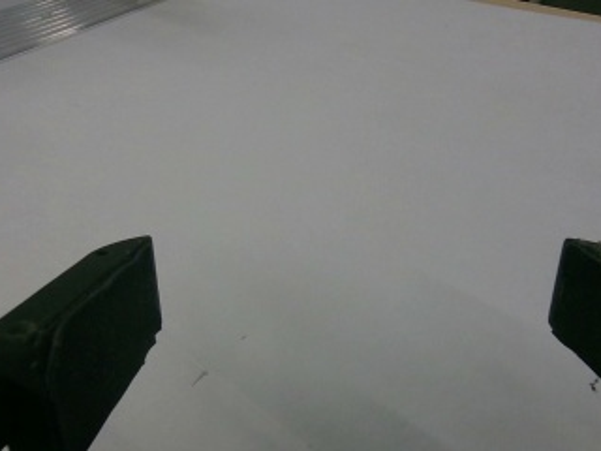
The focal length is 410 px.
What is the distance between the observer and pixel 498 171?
0.648ft

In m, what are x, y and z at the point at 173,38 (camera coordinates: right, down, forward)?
(-0.098, -0.144, 0.318)

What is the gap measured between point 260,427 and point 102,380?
67mm

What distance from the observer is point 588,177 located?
0.628 feet

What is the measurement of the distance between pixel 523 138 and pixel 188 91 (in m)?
0.200

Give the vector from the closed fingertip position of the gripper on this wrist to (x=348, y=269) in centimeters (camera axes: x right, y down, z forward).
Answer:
(0.6, 1.1, 5.0)

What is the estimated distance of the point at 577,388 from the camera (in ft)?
0.412

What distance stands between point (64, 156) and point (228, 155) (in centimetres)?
8.7

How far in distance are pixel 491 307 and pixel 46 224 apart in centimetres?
19.1

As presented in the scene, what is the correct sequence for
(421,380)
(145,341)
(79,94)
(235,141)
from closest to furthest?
(145,341), (421,380), (235,141), (79,94)

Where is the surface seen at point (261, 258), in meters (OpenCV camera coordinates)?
(-0.016, 0.013, 0.168)

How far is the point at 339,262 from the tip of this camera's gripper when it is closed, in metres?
0.053

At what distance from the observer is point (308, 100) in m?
0.249

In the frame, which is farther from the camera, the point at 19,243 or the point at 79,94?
the point at 79,94

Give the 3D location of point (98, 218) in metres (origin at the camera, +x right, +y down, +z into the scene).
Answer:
(-0.091, -0.003, 0.188)

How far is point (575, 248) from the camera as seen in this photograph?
77 millimetres

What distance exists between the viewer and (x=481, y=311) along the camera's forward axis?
0.146m

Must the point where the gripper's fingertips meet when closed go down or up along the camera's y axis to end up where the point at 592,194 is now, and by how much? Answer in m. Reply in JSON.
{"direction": "up", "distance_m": 0.021}

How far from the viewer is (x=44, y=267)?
17.0 centimetres

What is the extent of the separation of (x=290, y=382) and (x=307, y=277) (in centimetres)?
4.2

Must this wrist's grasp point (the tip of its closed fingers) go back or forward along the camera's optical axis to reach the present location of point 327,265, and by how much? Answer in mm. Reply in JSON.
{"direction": "forward", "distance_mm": 52}

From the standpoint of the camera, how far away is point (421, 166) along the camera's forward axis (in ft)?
0.664

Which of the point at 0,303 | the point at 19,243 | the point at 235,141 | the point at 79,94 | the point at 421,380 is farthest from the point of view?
the point at 79,94

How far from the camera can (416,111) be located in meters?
0.236

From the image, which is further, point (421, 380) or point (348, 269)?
point (348, 269)

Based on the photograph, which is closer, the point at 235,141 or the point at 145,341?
the point at 145,341

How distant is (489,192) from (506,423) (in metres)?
0.105
